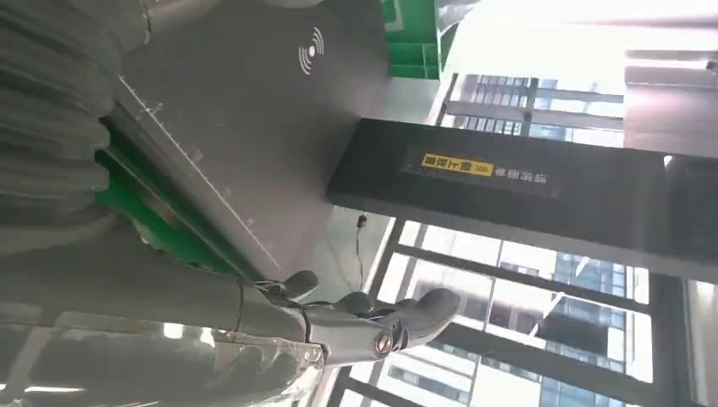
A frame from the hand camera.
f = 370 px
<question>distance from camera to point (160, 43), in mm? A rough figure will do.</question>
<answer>around 250mm</answer>
